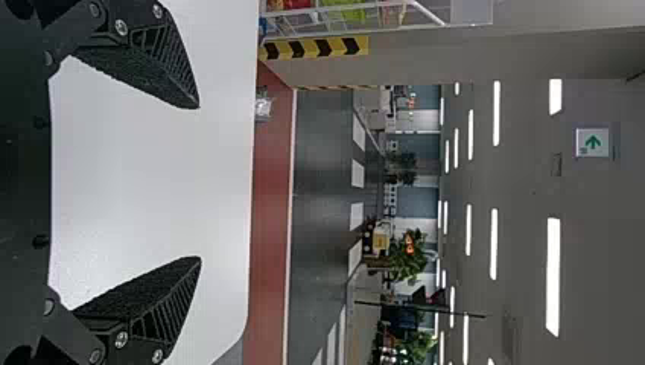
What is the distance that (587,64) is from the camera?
7.434ft

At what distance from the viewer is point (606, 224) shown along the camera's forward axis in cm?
271.5

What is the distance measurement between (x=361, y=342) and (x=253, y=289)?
20.500 feet

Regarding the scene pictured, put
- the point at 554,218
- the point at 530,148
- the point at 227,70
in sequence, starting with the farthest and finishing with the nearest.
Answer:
the point at 530,148
the point at 554,218
the point at 227,70

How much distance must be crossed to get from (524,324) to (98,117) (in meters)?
5.384

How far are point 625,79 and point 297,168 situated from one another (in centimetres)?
282.4

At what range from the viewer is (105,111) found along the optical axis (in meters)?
0.302

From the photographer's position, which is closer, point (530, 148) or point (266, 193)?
point (266, 193)

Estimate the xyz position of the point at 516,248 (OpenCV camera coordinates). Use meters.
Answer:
(2.789, 0.998, 4.843)

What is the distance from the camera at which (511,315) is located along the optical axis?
492.0cm

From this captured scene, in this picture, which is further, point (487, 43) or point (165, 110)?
point (487, 43)

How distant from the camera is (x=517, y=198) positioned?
4857mm

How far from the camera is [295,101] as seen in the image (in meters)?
3.349

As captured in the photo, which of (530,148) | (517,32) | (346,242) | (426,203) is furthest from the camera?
(426,203)

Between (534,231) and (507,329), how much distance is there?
6.040ft

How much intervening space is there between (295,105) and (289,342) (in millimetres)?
2370

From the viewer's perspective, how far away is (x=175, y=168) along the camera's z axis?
393mm

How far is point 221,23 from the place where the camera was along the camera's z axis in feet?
1.542

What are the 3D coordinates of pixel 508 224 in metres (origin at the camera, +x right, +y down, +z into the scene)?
(2.897, 0.691, 5.246)

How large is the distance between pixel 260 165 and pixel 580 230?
9.921 ft

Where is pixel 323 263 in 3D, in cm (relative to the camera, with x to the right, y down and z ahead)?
(-5.9, 114.1, 455.4)

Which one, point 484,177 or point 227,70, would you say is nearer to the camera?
point 227,70

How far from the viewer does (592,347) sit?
111.99 inches
